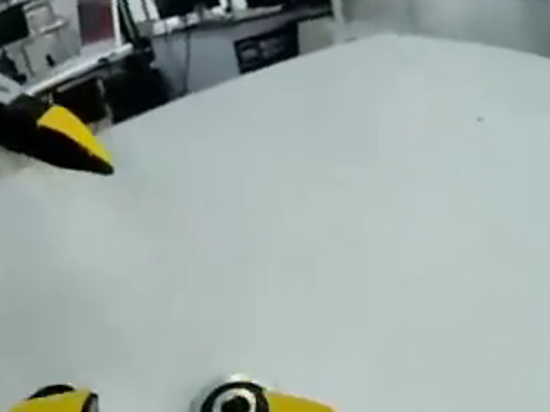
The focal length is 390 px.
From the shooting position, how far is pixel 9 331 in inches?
8.32

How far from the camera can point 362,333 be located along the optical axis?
0.658ft

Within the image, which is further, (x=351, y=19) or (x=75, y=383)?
(x=351, y=19)

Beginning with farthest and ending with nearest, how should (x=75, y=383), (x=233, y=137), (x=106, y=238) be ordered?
(x=233, y=137) → (x=106, y=238) → (x=75, y=383)

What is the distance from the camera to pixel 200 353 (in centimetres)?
19.8

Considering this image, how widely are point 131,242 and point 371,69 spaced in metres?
0.572

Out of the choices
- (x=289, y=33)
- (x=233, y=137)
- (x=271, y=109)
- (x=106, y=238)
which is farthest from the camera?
(x=289, y=33)

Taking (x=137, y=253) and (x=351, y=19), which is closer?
(x=137, y=253)

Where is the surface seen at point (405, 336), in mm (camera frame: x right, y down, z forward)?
(75, 69, 195)

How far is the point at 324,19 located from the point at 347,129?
1.807 metres

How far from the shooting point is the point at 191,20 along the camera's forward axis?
236.2cm

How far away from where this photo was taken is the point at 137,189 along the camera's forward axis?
378 mm

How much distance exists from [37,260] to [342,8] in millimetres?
1776

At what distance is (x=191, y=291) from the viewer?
241 mm

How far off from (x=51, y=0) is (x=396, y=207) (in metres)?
4.904

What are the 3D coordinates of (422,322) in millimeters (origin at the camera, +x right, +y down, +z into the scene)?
(87, 64, 202)

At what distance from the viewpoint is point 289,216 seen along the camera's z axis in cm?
30.5

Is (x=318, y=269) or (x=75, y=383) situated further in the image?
(x=318, y=269)

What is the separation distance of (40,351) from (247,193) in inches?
8.45

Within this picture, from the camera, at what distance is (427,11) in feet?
6.921

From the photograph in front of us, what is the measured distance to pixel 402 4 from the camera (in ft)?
5.004

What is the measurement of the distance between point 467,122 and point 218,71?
1.778 meters

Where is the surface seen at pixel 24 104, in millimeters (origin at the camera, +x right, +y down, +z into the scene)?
(-130, -56, 167)
